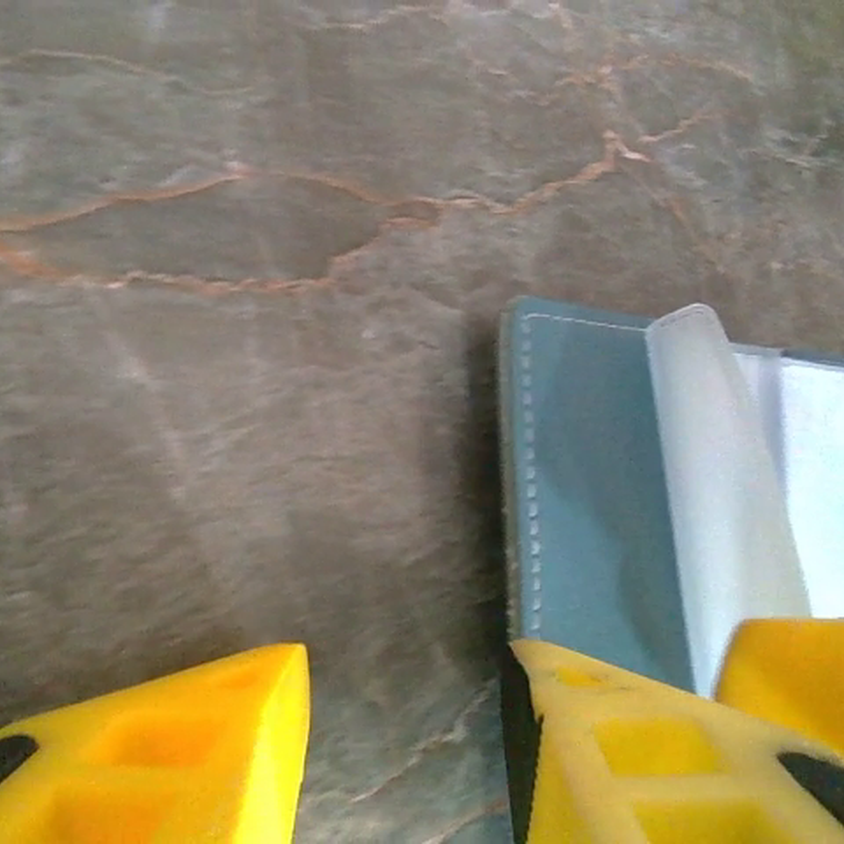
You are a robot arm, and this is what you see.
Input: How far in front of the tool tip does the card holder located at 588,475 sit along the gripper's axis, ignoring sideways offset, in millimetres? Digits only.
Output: 32
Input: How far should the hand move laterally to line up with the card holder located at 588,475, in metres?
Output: right: 0.032
